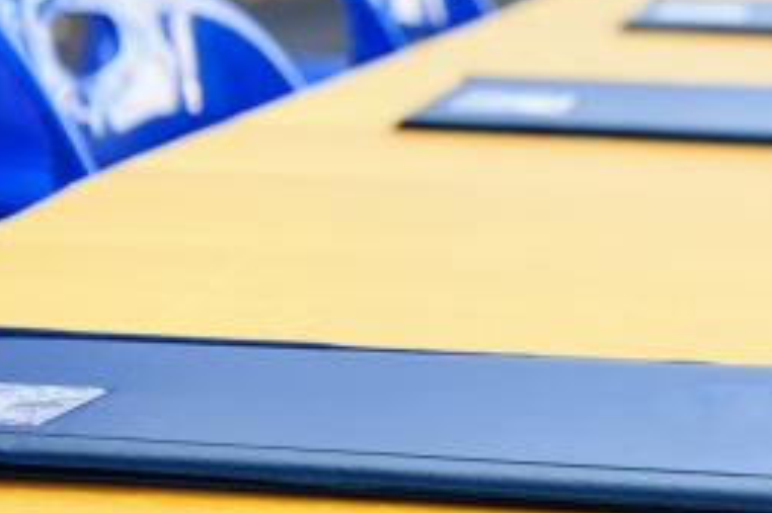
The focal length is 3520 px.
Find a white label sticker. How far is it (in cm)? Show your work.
Position in the image: (518, 101)
Opposite edges: (454, 101), (575, 104)
Size in the image = √((575 − 454)² + (104 − 101)²) = 121 px
Real size ≈ 5.6 cm
Distance from the camera = focal length × real size / size in the image = 3520 × 5.6 / 121 = 162.9 cm
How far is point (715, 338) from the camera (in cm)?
126.2
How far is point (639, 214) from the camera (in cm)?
142.7
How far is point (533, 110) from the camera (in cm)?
159.5
